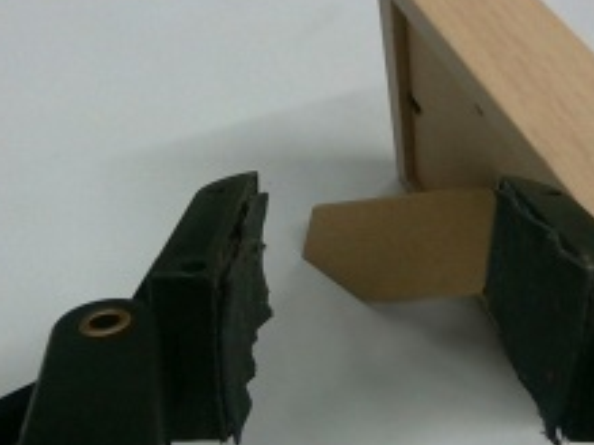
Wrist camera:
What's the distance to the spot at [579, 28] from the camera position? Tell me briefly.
Roughly 361 millimetres from the viewpoint.
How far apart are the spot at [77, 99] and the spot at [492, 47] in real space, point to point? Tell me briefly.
Approximately 189 millimetres.
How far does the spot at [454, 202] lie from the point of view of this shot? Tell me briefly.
183 millimetres.
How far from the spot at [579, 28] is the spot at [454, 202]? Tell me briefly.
Approximately 248 millimetres.
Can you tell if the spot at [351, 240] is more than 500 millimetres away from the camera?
no
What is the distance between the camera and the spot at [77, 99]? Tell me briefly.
Depth: 261 millimetres.
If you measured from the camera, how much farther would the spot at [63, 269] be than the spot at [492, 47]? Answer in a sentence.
The spot at [63, 269] sits 77 millimetres further back.
